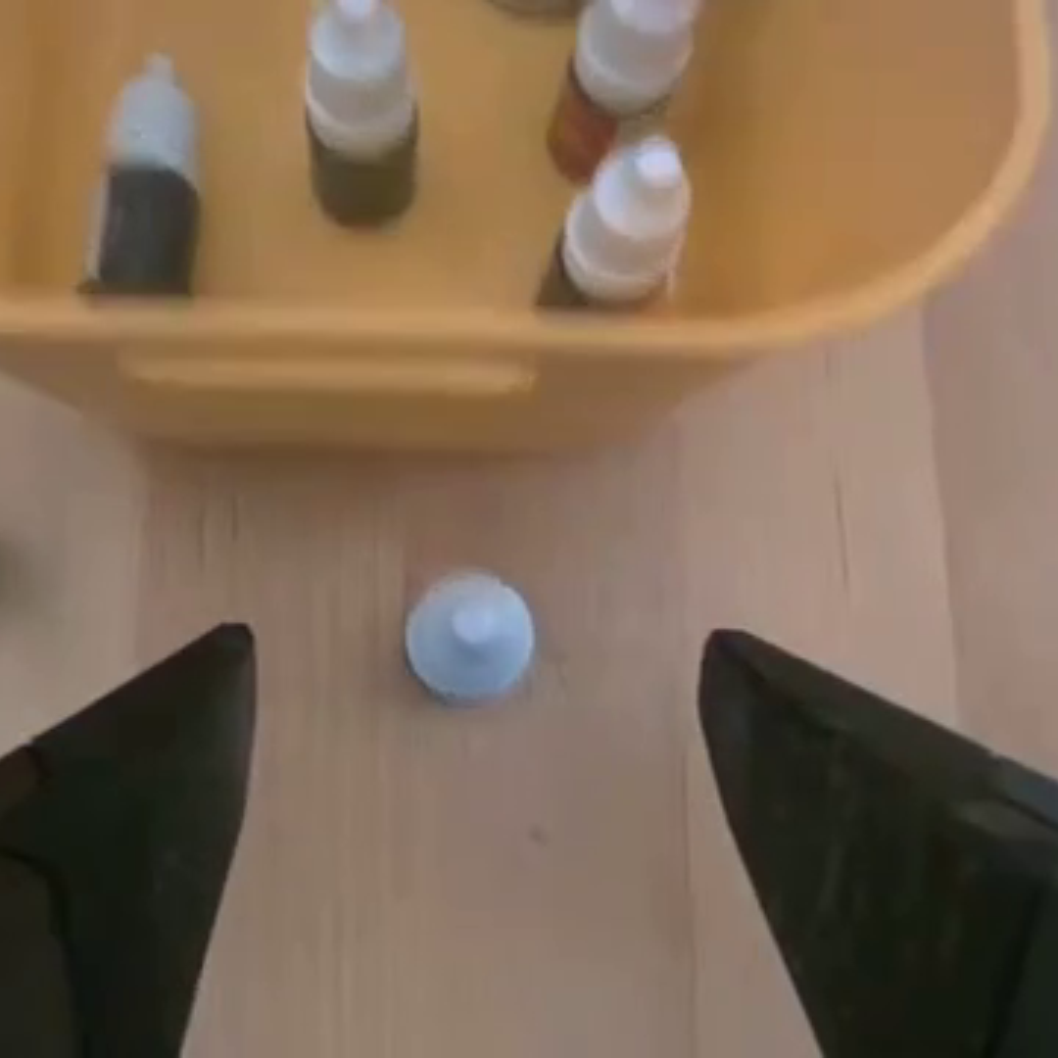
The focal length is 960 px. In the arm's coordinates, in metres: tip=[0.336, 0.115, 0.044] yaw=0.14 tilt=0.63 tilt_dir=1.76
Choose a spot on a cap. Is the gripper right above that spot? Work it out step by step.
Cap: at (468, 621)
Where the gripper would land: (479, 707)
Gap right in the image ~ -0.002 m
Gap up in the image ~ 0.010 m
Image right, in the arm's axes = (cos(yaw), sin(yaw)) = (cos(0.14), sin(0.14)) = (0.990, 0.140)
Image up, in the arm's axes = (-sin(yaw), cos(yaw)) = (-0.140, 0.990)
Move = gap right * image right + gap up * image up = -0.002 * (0.990, 0.140) + 0.010 * (-0.140, 0.990) = (-0.003, 0.010) m
New position = tip + move = (0.336, 0.115) + (-0.003, 0.010) = (0.333, 0.125) m
Length of the move = sqrt((-0.003)**2 + 0.010**2) = 0.010 m
Lined up (within 0.02 m)? 0.010 < 0.02, so yes
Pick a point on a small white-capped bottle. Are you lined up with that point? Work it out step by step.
Small white-capped bottle: at (624, 224)
Where the gripper would land: (479, 707)
Gap right in the image ~ 0.021 m
Gap up in the image ~ 0.066 m
Image right, in the arm's axes = (cos(yaw), sin(yaw)) = (cos(0.14), sin(0.14)) = (0.990, 0.140)
Image up, in the arm's axes = (-sin(yaw), cos(yaw)) = (-0.140, 0.990)
Move = gap right * image right + gap up * image up = 0.021 * (0.990, 0.140) + 0.066 * (-0.140, 0.990) = (0.012, 0.068) m
New position = tip + move = (0.336, 0.115) + (0.012, 0.068) = (0.348, 0.183) m
Length of the move = sqrt(0.012**2 + 0.068**2) = 0.069 m
Lined up (within 0.02 m)? 0.069 >= 0.02, so no
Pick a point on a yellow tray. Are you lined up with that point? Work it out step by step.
Yellow tray: at (859, 104)
Where the gripper would land: (479, 707)
Gap right in the image ~ 0.049 m
Gap up in the image ~ 0.074 m
Image right, in the arm's axes = (cos(yaw), sin(yaw)) = (cos(0.14), sin(0.14)) = (0.990, 0.140)
Image up, in the arm's axes = (-sin(yaw), cos(yaw)) = (-0.140, 0.990)
Move = gap right * image right + gap up * image up = 0.049 * (0.990, 0.140) + 0.074 * (-0.140, 0.990) = (0.038, 0.080) m
New position = tip + move = (0.336, 0.115) + (0.038, 0.080) = (0.374, 0.195) m
Length of the move = sqrt(0.038**2 + 0.080**2) = 0.089 m
Lined up (within 0.02 m)? 0.089 >= 0.02, so no
